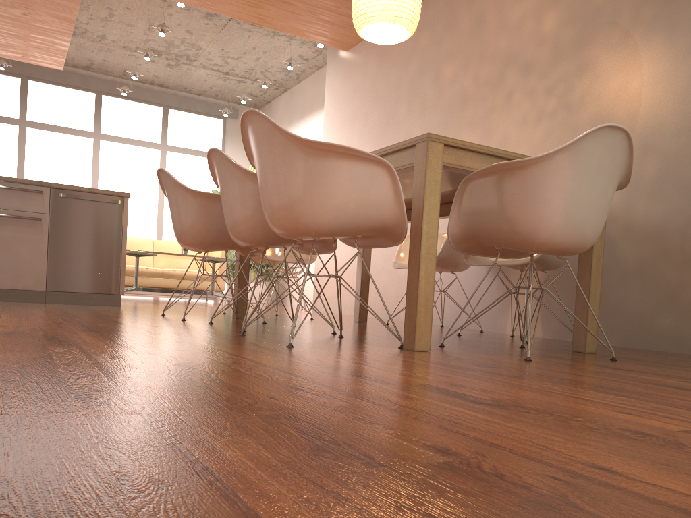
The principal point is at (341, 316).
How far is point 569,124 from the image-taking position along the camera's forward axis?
12.3 ft

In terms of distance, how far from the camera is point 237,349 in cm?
191

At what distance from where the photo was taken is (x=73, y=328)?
7.68 ft

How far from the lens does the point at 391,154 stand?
243cm

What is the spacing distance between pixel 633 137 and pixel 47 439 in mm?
3527

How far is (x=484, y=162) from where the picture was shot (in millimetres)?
2351

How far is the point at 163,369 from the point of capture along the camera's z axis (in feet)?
4.43

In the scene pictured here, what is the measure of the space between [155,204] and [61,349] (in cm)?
867

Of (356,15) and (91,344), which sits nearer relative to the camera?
(91,344)

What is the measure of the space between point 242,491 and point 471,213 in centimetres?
203

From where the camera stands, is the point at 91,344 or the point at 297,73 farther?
the point at 297,73

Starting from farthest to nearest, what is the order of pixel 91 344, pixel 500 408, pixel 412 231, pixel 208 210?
1. pixel 208 210
2. pixel 412 231
3. pixel 91 344
4. pixel 500 408

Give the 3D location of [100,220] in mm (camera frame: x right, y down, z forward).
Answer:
(-1851, -740, 4590)

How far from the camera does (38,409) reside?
0.86 metres

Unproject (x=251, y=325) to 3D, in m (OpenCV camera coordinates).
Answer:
(-0.49, 0.05, 3.26)

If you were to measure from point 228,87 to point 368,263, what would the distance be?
6332 mm

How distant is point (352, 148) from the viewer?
81.3 inches

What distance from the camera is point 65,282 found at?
4.50 metres

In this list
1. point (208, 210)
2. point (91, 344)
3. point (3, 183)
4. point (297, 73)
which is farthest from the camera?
point (297, 73)

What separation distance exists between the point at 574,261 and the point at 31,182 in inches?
150

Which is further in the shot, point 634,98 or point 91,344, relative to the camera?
point 634,98

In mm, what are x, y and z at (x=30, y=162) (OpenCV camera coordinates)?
(-4602, -2294, 8831)

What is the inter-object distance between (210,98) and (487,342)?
337 inches
